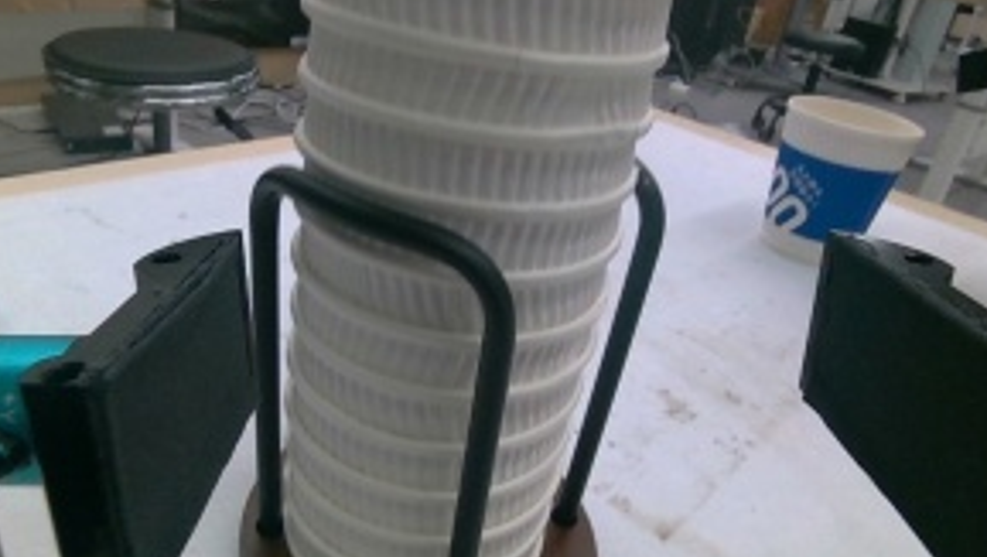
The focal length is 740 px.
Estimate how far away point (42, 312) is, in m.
0.32
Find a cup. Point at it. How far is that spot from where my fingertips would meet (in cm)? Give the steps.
Where the fingertips would meet: pixel (528, 314), depth ≈ 11.4 cm
Cup: pixel (848, 141), depth ≈ 42.8 cm
Ahead = object depth - fingertip depth = 42.8 - 11.4 = 31.4 cm
Right of the fingertips ≈ 21.3 cm
Down from the fingertips ≈ -7.9 cm
Distance = √(ahead² + right² + down²) = √(31.4² + 21.3² + (-7.9)²) = 38.8 cm
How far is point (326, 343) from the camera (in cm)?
16.5
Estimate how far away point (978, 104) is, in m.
2.38
